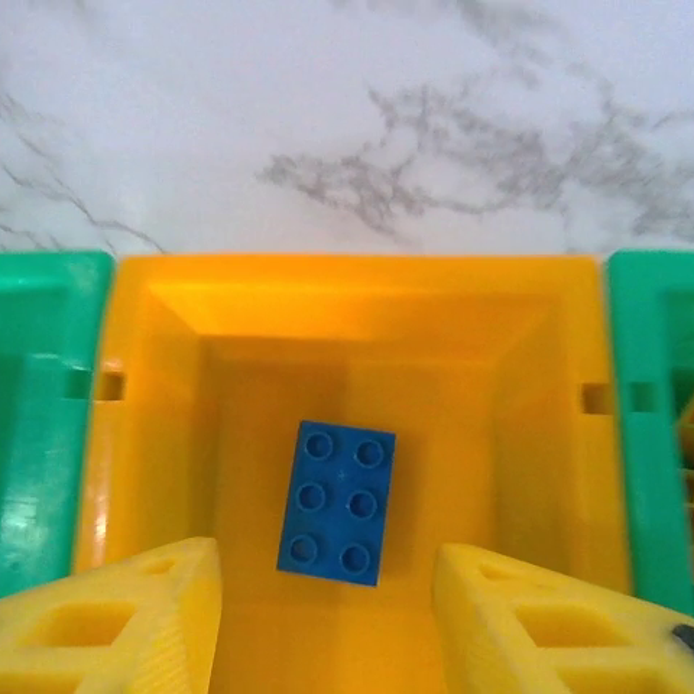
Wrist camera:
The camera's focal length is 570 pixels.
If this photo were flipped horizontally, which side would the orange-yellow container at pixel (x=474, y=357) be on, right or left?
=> left
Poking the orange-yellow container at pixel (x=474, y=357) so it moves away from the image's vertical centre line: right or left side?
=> left
